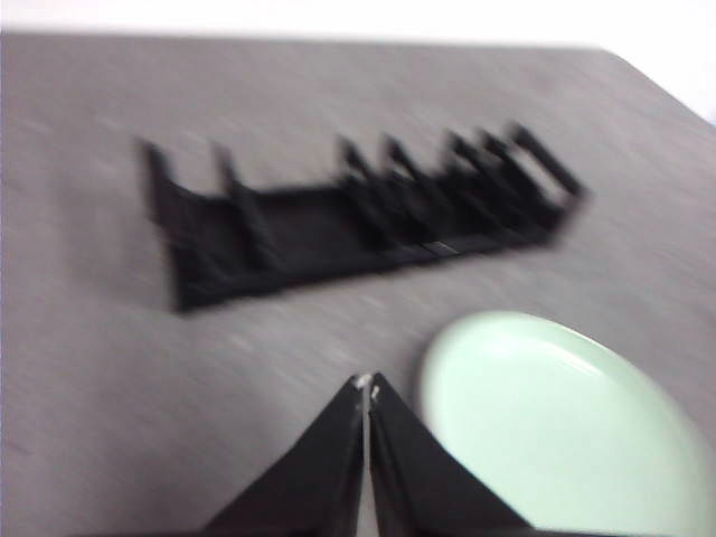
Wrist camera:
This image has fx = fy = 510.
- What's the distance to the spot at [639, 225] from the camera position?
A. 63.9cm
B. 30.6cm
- A.
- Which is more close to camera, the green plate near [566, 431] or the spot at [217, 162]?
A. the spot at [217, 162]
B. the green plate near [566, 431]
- B.
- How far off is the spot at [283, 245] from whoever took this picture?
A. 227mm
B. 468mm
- B.
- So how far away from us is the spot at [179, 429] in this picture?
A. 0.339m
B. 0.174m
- A.
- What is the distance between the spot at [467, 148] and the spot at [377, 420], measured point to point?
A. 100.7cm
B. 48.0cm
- B.
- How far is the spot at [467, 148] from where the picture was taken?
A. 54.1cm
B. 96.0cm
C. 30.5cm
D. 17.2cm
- A.
